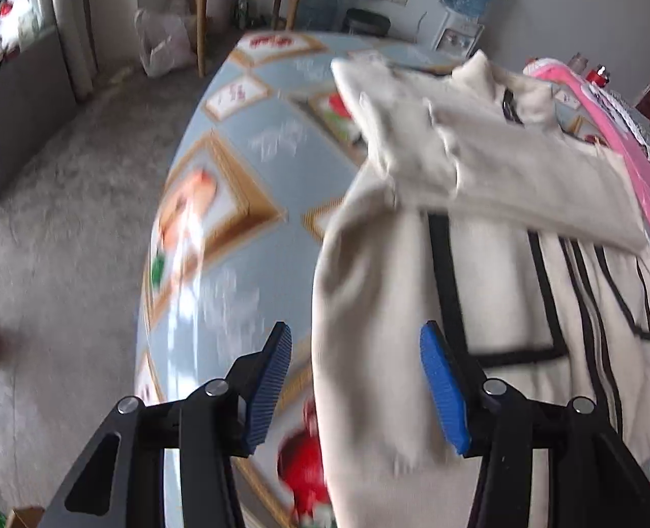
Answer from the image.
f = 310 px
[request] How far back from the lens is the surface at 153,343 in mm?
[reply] 181mm.
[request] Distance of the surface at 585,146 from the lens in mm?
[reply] 373mm.
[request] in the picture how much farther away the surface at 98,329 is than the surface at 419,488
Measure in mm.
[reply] 443mm.
